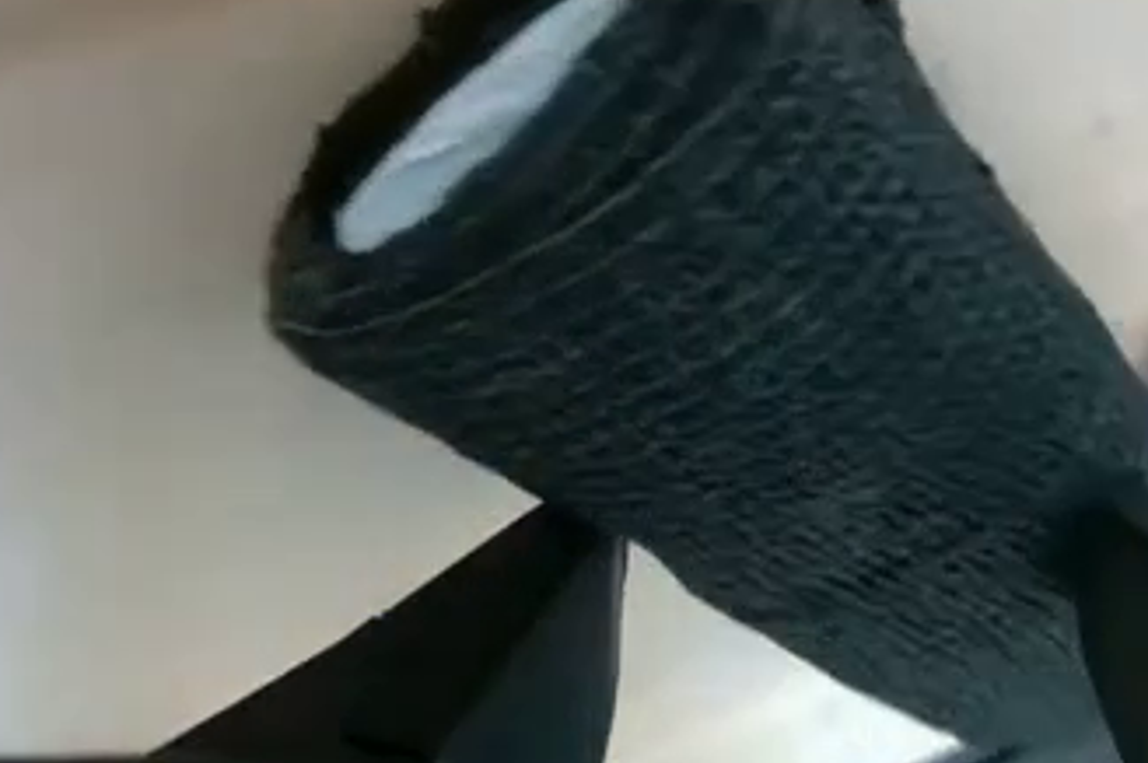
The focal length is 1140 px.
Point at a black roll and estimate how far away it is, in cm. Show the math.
Position in the image: (733, 334)
Opposite edges: (640, 543), (920, 70)
Apparent span = sqrt((920 - 640)^2 + (543 - 70)^2) = 550 px
True span: about 4.2 cm
Depth = focal length * true span / apparent span = 1140 * 4.2 / 550 = 8.7 cm
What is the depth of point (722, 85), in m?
0.070
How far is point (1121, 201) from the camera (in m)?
0.105
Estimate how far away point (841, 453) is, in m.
0.088
